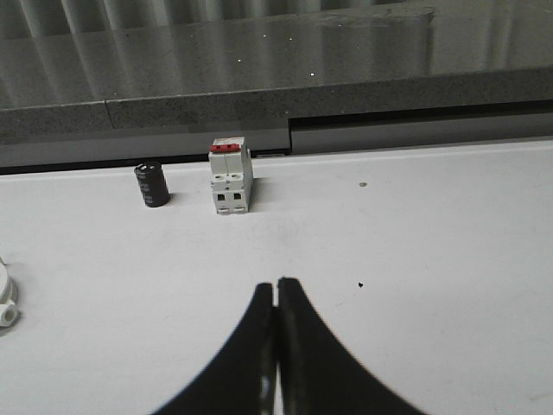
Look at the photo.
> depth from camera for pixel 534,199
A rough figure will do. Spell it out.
Forty-four centimetres.
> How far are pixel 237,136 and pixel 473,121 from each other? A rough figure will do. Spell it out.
Thirty centimetres.
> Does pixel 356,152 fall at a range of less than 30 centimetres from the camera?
Nope.
